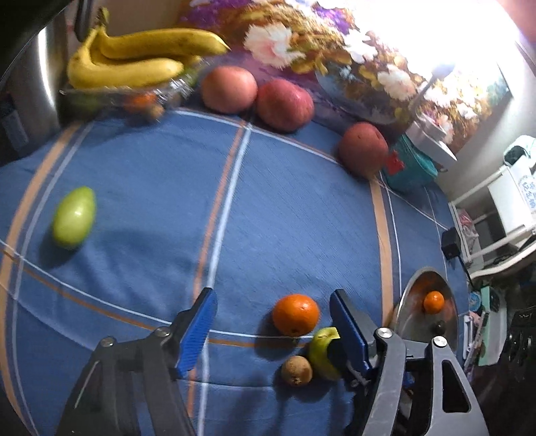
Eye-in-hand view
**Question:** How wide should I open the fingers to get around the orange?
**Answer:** 1.5 inches

